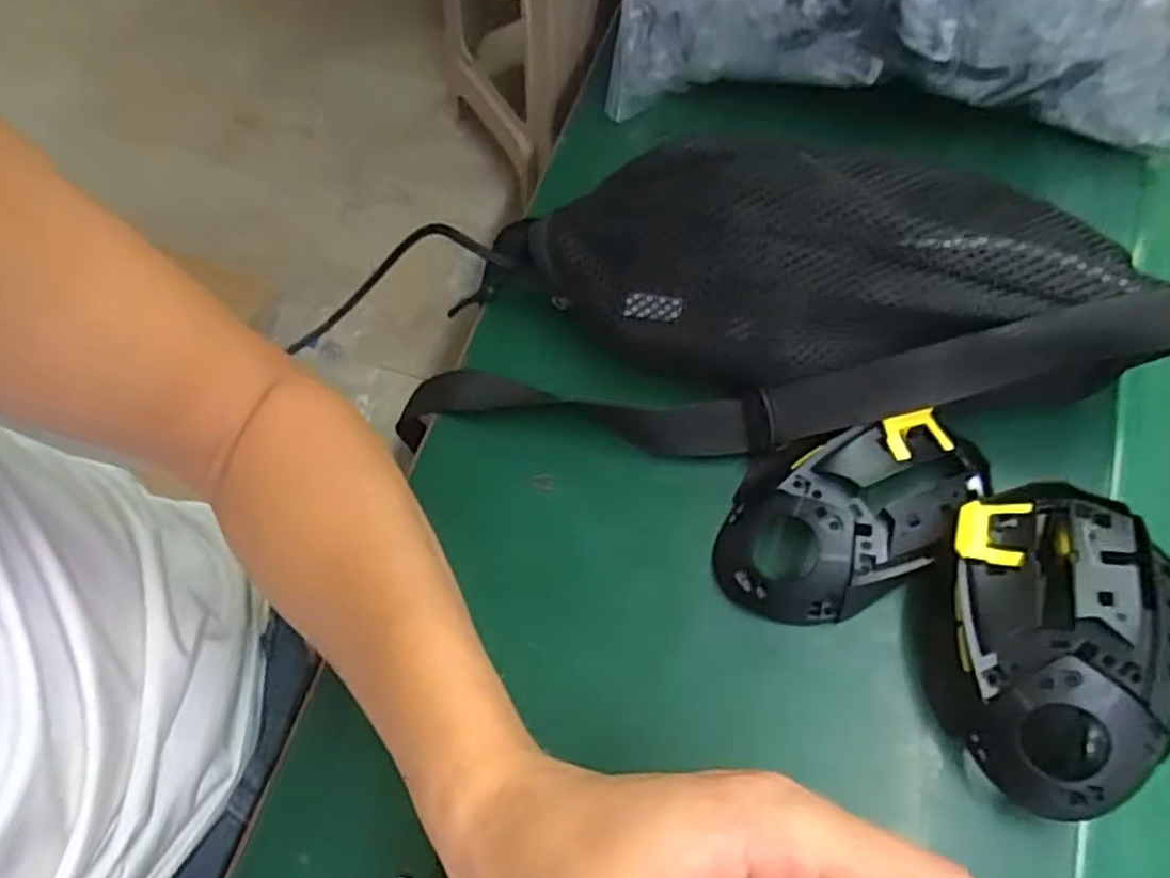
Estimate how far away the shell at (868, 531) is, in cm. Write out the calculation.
Opposite edges: (720, 591), (964, 439)
True size ≈ 12.0 cm
Size in the image = √((964 - 720)² + (591 - 439)²) = 287 px
Focal length ≈ 800 px
Distance = focal length × true size / size in the image = 800 × 12.0 / 287 = 33.4 cm
